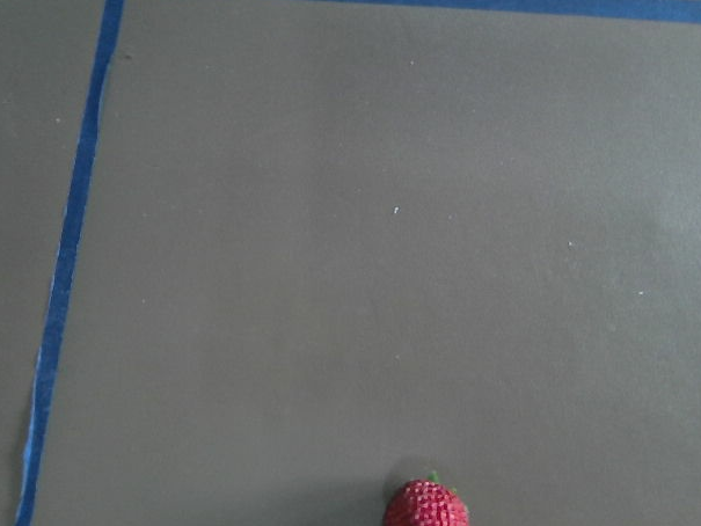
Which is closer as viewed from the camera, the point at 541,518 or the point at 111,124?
the point at 541,518

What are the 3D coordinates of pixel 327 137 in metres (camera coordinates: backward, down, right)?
(-0.232, -0.054, -0.010)

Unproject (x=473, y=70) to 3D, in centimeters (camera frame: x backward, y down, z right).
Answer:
(-22.7, -8.1, 5.2)

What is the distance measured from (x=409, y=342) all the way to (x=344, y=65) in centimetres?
12.2

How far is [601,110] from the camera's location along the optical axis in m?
0.219

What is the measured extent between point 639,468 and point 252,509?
15.4 centimetres

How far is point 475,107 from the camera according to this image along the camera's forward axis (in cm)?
22.5

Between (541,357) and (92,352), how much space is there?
0.192 meters

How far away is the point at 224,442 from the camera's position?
225 mm

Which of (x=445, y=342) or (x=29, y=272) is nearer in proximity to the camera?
(x=445, y=342)

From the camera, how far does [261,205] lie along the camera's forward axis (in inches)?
9.16

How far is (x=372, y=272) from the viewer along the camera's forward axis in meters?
0.224

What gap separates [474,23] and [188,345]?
184 mm

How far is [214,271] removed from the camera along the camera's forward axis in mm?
233

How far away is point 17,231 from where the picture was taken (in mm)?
245

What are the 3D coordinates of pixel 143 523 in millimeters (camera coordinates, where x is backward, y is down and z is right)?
(-226, 111, -88)

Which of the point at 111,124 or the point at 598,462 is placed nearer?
the point at 598,462

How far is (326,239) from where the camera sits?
8.97 inches

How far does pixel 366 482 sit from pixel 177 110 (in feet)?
0.592

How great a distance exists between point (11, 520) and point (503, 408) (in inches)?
8.62

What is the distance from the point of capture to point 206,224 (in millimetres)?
235
